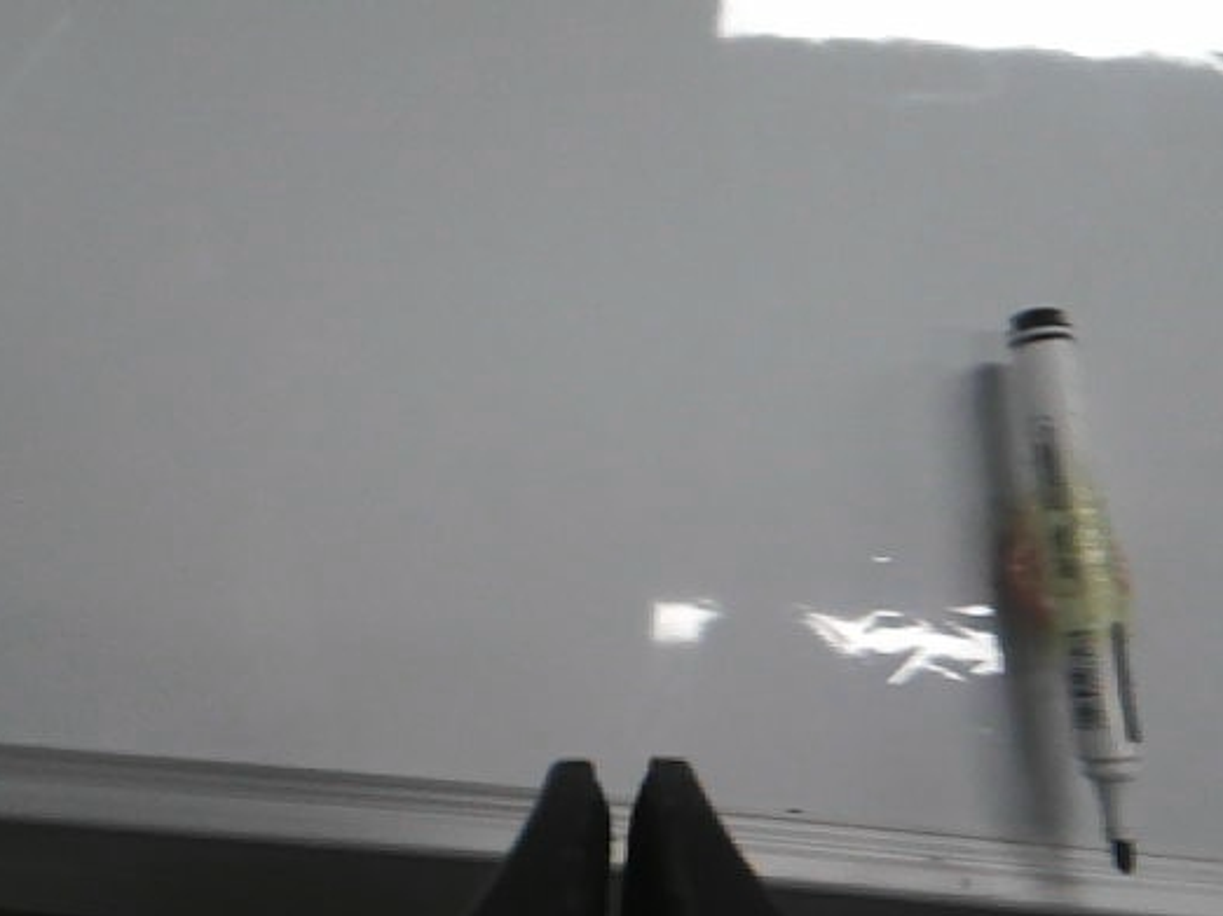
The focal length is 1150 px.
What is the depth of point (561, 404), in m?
0.31
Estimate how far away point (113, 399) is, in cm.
30.3
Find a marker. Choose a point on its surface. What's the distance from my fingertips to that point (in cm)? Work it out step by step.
Where the fingertips would meet: pixel (620, 844), depth ≈ 11.6 cm
Marker: pixel (1069, 579), depth ≈ 28.4 cm
Ahead = object depth - fingertip depth = 28.4 - 11.6 = 16.8 cm
Right of the fingertips ≈ 10.9 cm
Down from the fingertips ≈ -1.7 cm
Total distance = √(ahead² + right² + down²) = √(16.8² + 10.9² + (-1.7)²) = 20.1 cm
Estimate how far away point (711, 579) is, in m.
0.30
